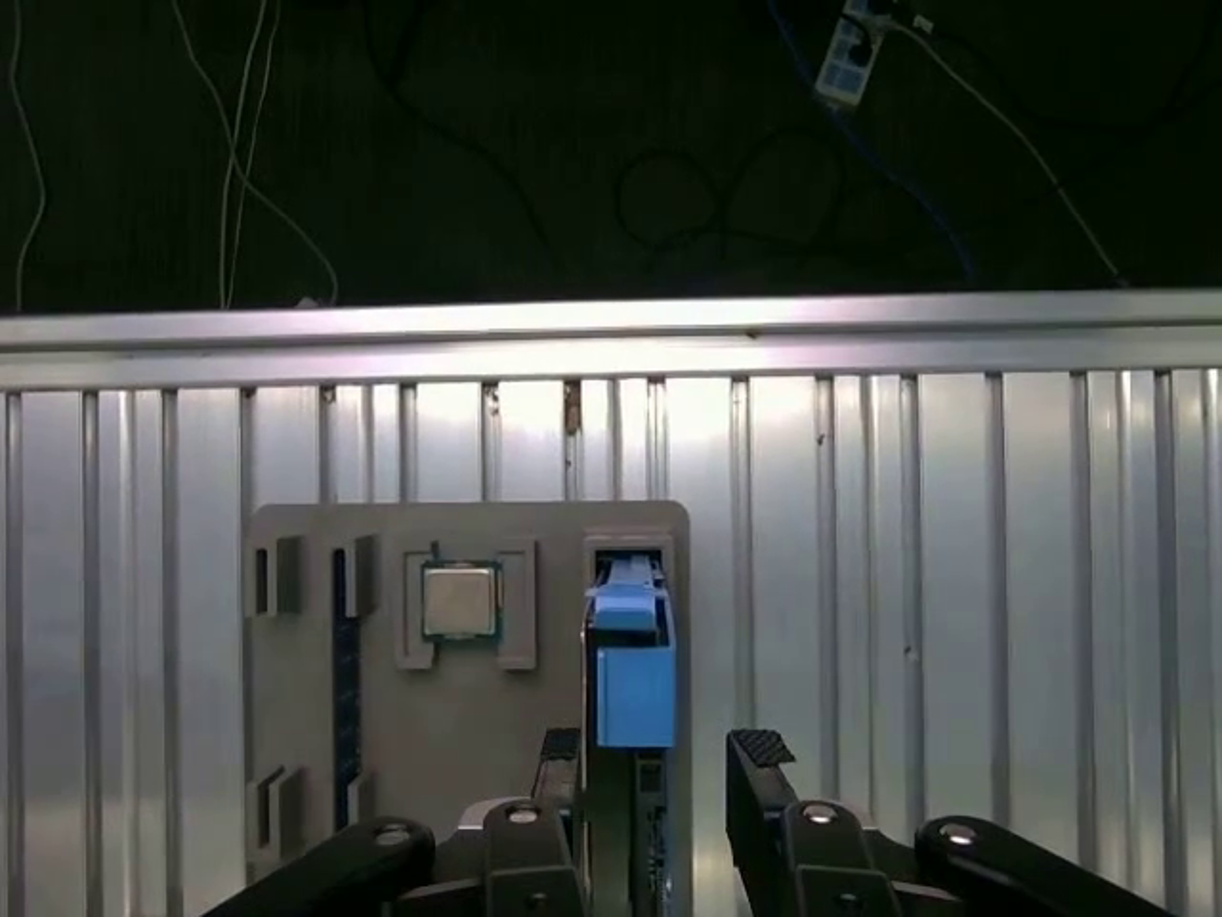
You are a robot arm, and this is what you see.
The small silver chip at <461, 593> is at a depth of 0.342 m.
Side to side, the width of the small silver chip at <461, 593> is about 0.032 m.
